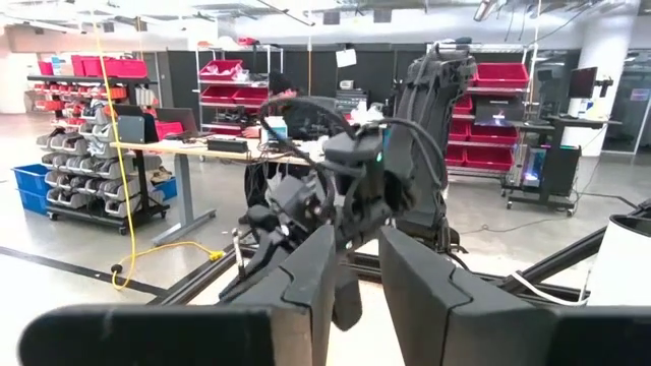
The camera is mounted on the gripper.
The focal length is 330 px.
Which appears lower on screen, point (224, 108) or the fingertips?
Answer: The fingertips.
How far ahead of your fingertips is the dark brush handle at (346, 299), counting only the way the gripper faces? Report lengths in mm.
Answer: Approximately 137 millimetres.
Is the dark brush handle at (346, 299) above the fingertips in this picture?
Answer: No.
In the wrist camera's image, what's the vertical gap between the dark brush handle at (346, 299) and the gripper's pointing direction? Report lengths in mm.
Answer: Down 133 millimetres.
